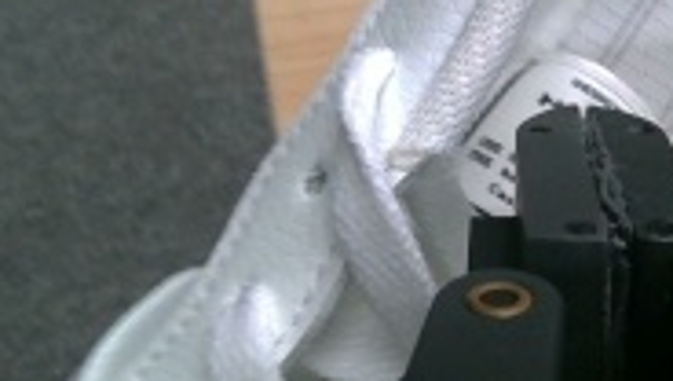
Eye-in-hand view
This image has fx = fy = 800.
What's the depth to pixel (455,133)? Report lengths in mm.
146

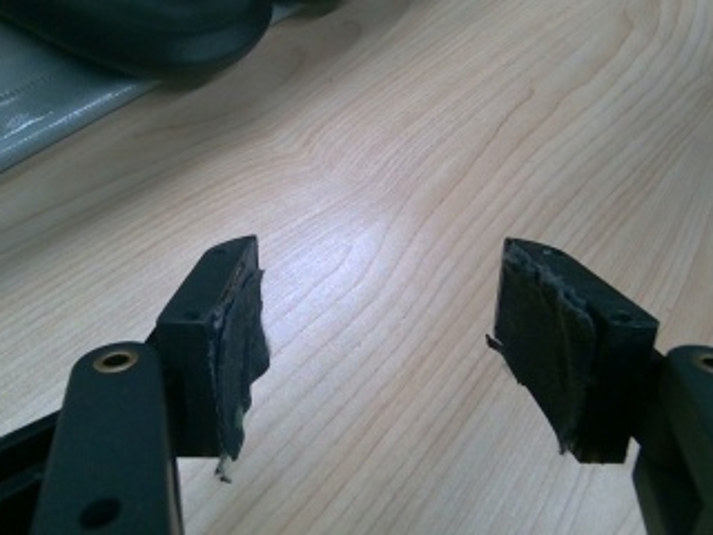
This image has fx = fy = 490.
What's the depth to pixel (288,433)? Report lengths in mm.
157

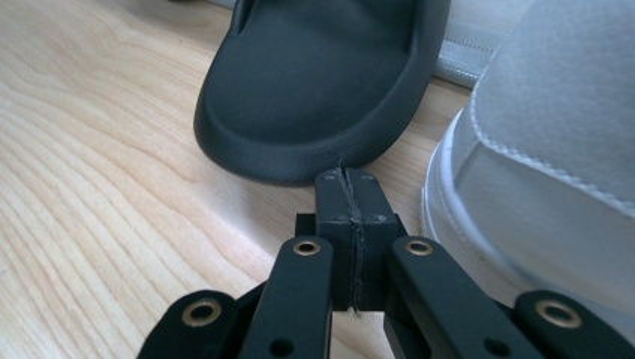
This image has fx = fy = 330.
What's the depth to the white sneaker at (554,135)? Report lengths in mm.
60

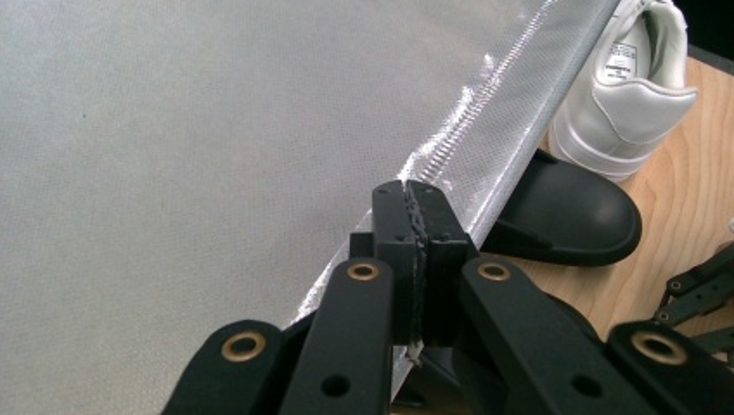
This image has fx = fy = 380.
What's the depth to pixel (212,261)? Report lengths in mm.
107

